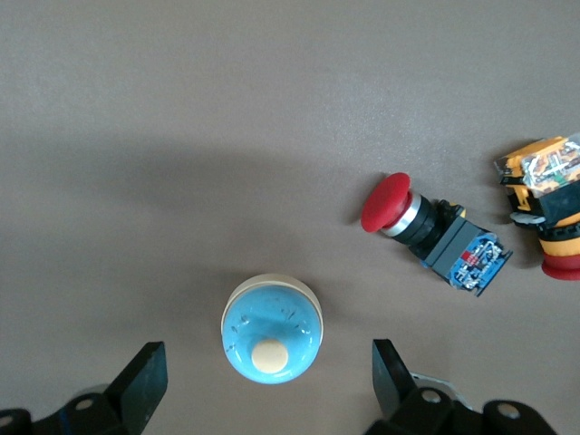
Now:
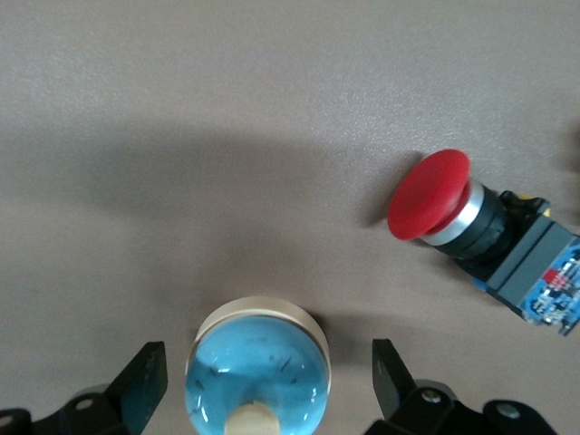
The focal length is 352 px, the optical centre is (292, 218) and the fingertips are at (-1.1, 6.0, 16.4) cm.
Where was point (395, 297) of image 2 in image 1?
[368, 274]
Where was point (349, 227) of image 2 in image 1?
[335, 225]
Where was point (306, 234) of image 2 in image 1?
[305, 229]
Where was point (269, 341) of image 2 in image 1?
[280, 300]
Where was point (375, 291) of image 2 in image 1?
[354, 269]
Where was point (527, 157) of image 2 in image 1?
[458, 176]
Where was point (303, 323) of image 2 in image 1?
[303, 291]
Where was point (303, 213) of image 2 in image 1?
[302, 215]
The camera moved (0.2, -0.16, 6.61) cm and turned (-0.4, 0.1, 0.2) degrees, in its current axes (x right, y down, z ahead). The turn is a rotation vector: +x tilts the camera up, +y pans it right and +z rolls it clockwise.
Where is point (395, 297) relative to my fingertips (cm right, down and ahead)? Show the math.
Same point in image 1: (368, 274)
Lens distortion: small
Corrected for the turn = (368, 274) rotated by (0.4, -0.1, -0.2) degrees = (367, 271)
Shift in x = 367 - 395 = -28 px
Pixels from centre = 367 - 292 = 75 px
Depth = (focal length * move right - pixels from centre * move ahead) / shift = (352 * 0.2 - 75 * 6.61) / (-28) = (70.4 - 495.75) / (-28) = -425.35 / (-28) = 15.2 cm
Right of the camera = (x - centre x) * depth / focal length = (395 - 292) * 15.2 / 352 = 4.4 cm
Down from the camera = (y - centre y) * depth / focal length = (297 - 218) * 15.2 / 352 = 3.4 cm
Offset = (right, down, depth) - fingertips = (4.4, 3.4, 15.2) - (-1.1, 6.0, 16.4) = (5.5, -2.6, -1.2) cm
Between the fingers? no
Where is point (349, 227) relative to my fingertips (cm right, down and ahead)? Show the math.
Same point in image 1: (335, 225)
Lens distortion: small, but the parallax is too slight for a reliable depth
Depth by eye ≈ 15.1 cm
Right of the camera = (x - centre x) * depth / focal length = (349 - 292) * 15.1 / 352 = 2.4 cm
Down from the camera = (y - centre y) * depth / focal length = (227 - 218) * 15.1 / 352 = 0.4 cm
Offset = (right, down, depth) - fingertips = (2.4, 0.4, 15.1) - (-1.1, 6.0, 16.4) = (3.5, -5.6, -1.3) cm
Between the fingers? no
